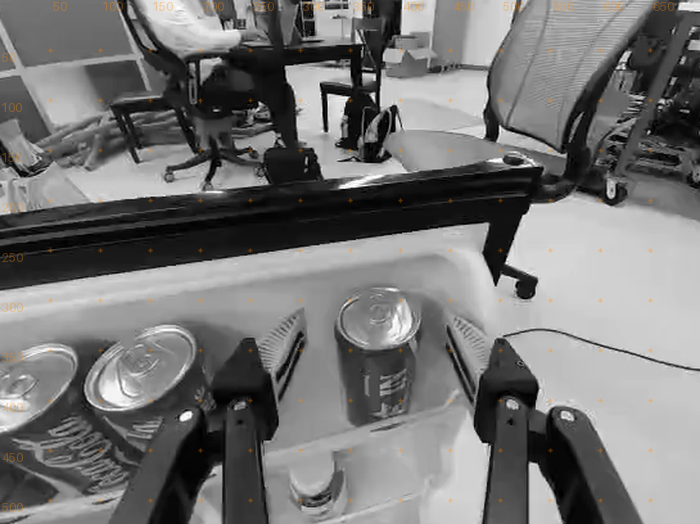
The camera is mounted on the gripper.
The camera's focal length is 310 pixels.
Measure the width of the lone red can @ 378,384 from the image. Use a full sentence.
The real-world width of the lone red can @ 378,384 is close to 0.049 m.
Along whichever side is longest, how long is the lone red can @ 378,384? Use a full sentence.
The real-world length of the lone red can @ 378,384 comes to approximately 0.096 m.
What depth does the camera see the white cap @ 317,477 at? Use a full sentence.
The distance from the camera to the white cap @ 317,477 is 0.274 m.
